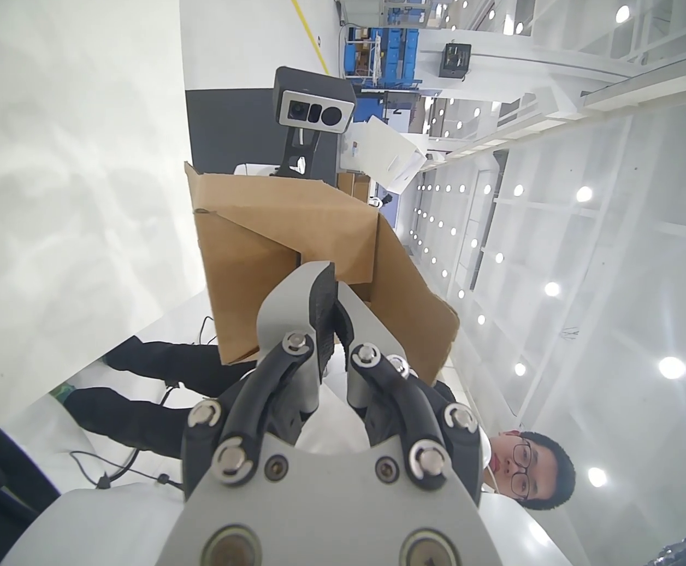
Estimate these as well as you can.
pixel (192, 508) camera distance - 5 centimeters
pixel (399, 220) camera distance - 738 centimeters
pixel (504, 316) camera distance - 500 centimeters
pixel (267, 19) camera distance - 205 centimeters
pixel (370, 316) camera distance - 11 centimeters
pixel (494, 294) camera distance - 531 centimeters
